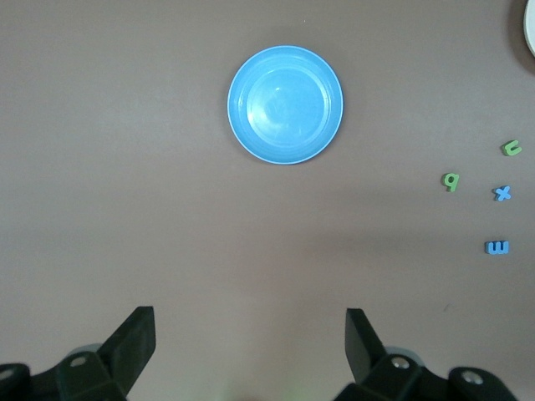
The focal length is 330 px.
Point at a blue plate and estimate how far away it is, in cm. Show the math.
Location: (285, 105)
Opposite edges: (285, 45), (285, 164)
Span in pixels = 164 - 45 = 119 px
Real span ≈ 20.0 cm
Depth = focal length · real span / span in pixels = 330 · 20.0 / 119 = 55.5 cm
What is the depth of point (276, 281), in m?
0.636
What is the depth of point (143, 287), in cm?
64.8
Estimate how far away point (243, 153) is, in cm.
59.8
